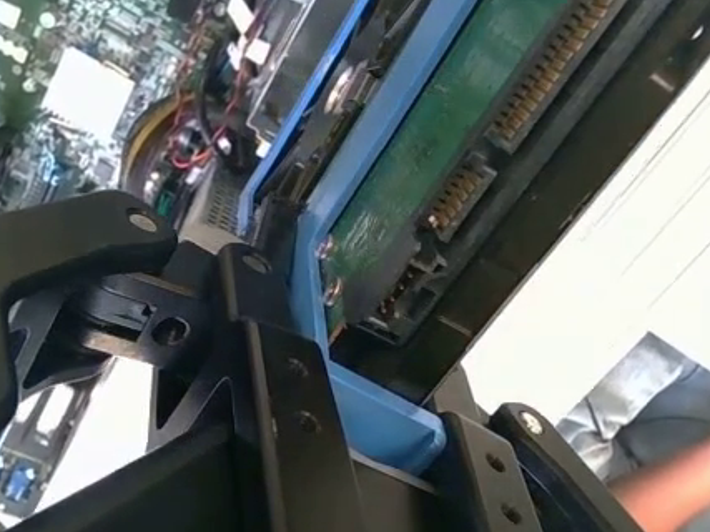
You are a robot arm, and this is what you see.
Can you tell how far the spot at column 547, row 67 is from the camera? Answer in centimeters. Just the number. 10.1
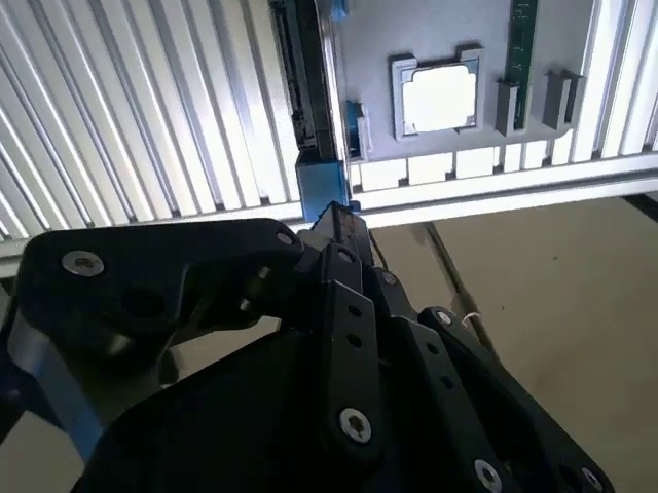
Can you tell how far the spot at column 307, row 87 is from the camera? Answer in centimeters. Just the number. 15.6
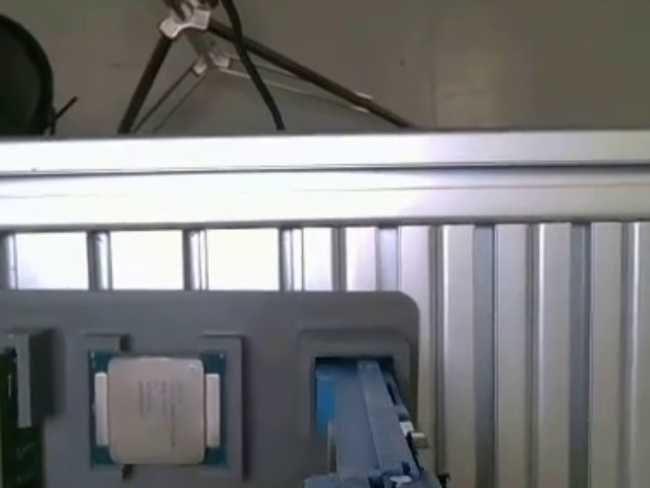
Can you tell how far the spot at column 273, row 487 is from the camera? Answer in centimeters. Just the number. 27.3
